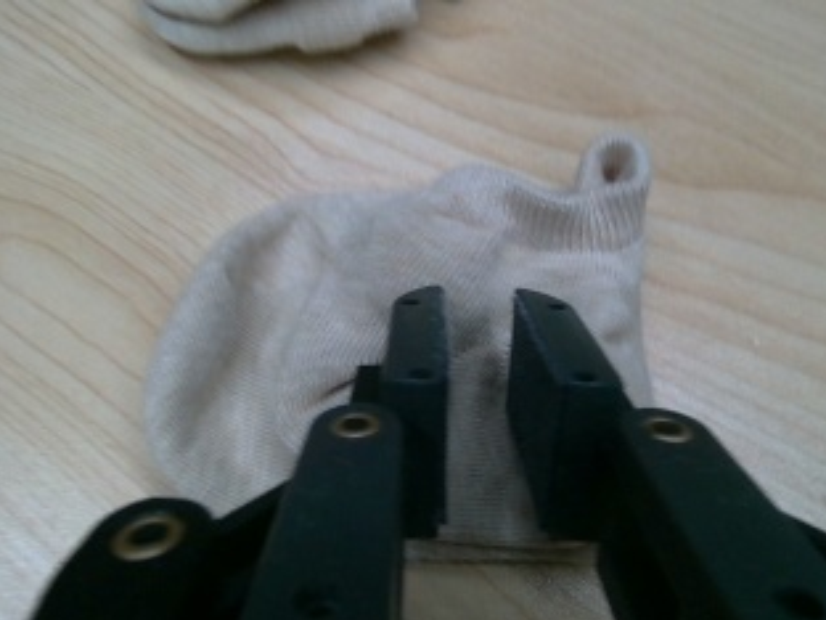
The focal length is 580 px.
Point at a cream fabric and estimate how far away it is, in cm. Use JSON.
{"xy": [210, 27], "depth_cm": 14.2}
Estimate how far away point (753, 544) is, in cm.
5.2
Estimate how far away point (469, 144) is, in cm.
14.5
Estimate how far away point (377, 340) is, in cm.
9.9
